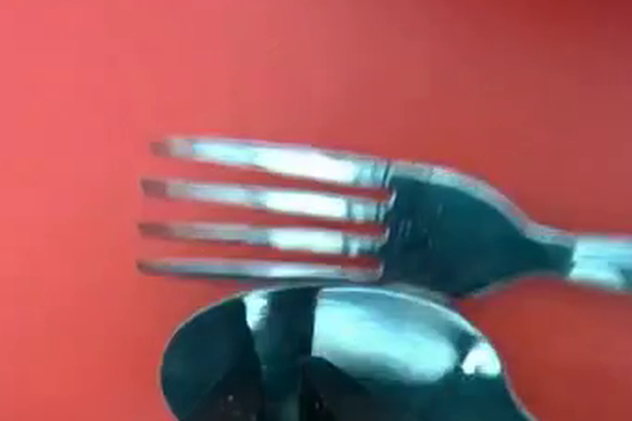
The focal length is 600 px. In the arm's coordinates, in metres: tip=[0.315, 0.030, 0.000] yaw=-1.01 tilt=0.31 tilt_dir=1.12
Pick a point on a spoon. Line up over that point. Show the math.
Spoon: pixel (404, 345)
Where the gripper would land: (287, 378)
Gap right in the image ≈ 0.023 m
Gap up in the image ≈ 0.008 m
Image right, in the arm's axes = (cos(yaw), sin(yaw)) = (cos(-1.01), sin(-1.01)) = (0.532, -0.847)
Image up, in the arm's axes = (-sin(yaw), cos(yaw)) = (0.847, 0.532)
Move = gap right · image right + gap up · image up = 0.023 · (0.532, -0.847) + 0.008 · (0.847, 0.532) = (0.019, -0.015) m
New position = tip + move = (0.315, 0.030) + (0.019, -0.015) = (0.334, 0.015) m
Distance to move = √(0.019² + (-0.015)²) = 0.024 m
Lined up to begin with (within 0.02 m)? 0.024 ≥ 0.02, so no
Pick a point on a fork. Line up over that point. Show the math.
Fork: pixel (455, 243)
Where the gripper would land: (287, 378)
Gap right in the image ≈ 0.031 m
Gap up in the image ≈ 0.028 m
Image right, in the arm's axes = (cos(yaw), sin(yaw)) = (cos(-1.01), sin(-1.01)) = (0.532, -0.847)
Image up, in the arm's axes = (-sin(yaw), cos(yaw)) = (0.847, 0.532)
Move = gap right · image right + gap up · image up = 0.031 · (0.532, -0.847) + 0.028 · (0.847, 0.532) = (0.040, -0.011) m
New position = tip + move = (0.315, 0.030) + (0.040, -0.011) = (0.355, 0.019) m
Distance to move = √(0.040² + (-0.011)²) = 0.041 m
Lined up to begin with (within 0.02 m)? 0.041 ≥ 0.02, so no
